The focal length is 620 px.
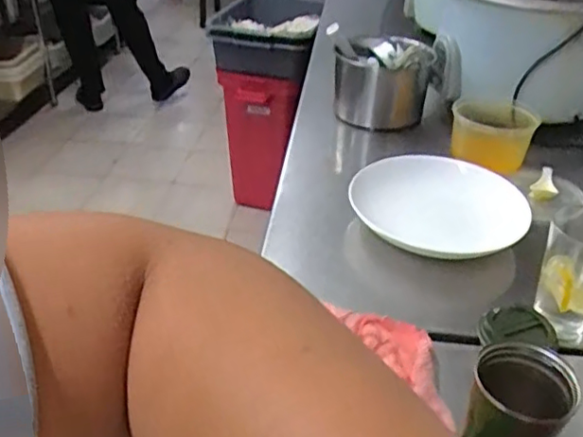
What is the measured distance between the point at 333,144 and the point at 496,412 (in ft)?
2.581

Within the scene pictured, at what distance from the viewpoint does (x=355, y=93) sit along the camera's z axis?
1.197 metres

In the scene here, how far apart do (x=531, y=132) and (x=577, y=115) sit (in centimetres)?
18.3

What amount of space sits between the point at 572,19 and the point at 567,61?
0.235ft

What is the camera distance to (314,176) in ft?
3.947

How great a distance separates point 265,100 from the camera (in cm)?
226.7

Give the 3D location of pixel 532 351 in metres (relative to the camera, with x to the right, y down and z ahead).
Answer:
(0.213, 0.118, 0.545)

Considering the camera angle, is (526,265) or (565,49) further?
(565,49)

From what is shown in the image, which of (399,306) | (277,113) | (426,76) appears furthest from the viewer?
(277,113)

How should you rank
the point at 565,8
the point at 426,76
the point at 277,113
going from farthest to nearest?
the point at 277,113
the point at 426,76
the point at 565,8

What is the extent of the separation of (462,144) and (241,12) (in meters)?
1.447

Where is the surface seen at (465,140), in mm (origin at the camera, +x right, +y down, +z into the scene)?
(311, -140, 1103)

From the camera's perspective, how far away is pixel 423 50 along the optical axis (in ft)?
3.705

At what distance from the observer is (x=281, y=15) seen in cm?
239.5

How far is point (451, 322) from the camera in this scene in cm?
84.2

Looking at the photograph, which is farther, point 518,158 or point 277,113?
point 277,113

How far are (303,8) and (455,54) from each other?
4.373 feet

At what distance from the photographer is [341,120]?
1.240 metres

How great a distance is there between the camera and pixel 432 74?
47.73 inches

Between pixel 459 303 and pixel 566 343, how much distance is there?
0.146m

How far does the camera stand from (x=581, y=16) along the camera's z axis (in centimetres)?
103.9

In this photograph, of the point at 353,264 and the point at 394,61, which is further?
the point at 394,61

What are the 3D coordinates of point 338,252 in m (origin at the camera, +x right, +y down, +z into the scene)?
(0.067, 0.048, 0.878)
